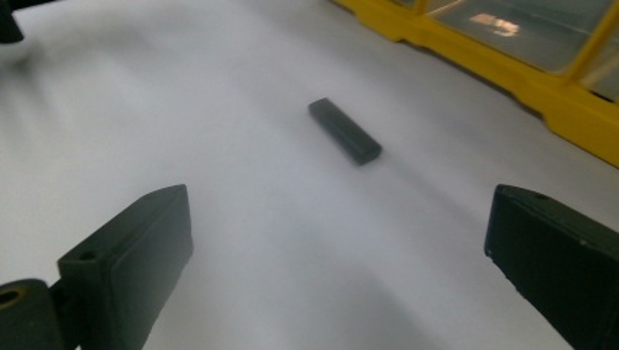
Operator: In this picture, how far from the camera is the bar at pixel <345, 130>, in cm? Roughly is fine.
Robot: 21 centimeters
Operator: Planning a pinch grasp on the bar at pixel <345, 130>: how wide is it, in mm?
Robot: 17 millimeters
